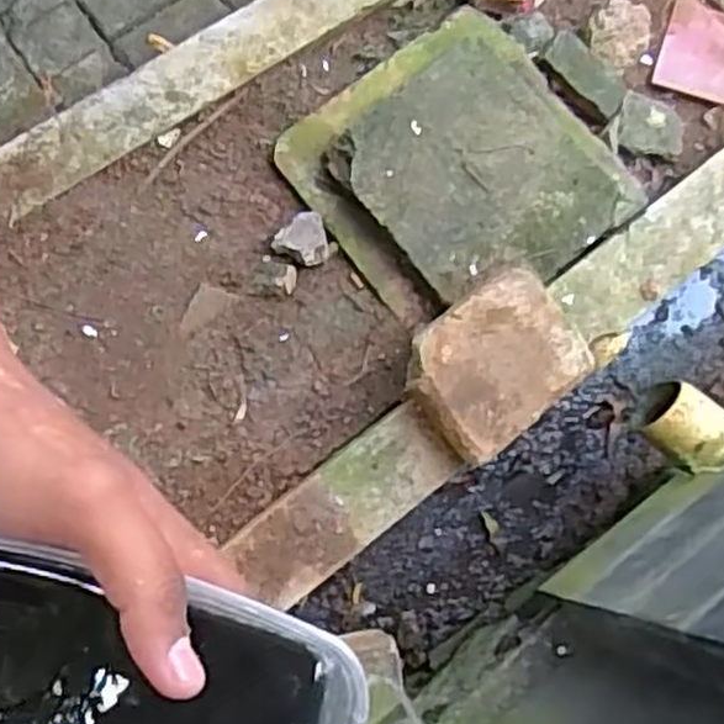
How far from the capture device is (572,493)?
1.75m

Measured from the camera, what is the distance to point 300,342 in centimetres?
141.5

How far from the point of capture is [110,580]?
26.2 cm

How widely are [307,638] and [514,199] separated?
1231 millimetres

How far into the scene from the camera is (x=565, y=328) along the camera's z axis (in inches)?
53.49

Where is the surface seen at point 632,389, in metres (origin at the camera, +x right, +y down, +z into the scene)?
(0.534, 0.047, 1.802)

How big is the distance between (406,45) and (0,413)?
1.39 m

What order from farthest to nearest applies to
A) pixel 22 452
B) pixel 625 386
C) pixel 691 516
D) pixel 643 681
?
pixel 625 386
pixel 691 516
pixel 643 681
pixel 22 452

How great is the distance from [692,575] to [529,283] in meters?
0.46

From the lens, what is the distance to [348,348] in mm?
1428

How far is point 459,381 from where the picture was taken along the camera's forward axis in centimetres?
131.6

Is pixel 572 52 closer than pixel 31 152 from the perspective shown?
No

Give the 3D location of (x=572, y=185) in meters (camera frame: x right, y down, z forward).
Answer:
(0.350, -0.296, 1.460)

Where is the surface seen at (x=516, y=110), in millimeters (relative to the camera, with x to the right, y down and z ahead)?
(262, -431, 1475)

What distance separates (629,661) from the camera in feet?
4.04

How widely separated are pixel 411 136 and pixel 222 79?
0.34 meters

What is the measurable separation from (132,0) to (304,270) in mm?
612

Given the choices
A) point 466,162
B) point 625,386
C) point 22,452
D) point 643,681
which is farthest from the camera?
point 625,386

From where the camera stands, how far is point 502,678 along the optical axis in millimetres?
1355

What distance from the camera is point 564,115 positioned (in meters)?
1.53

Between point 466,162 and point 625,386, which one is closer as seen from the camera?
point 466,162

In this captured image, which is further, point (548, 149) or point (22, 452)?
point (548, 149)

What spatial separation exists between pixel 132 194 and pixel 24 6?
43.5 cm
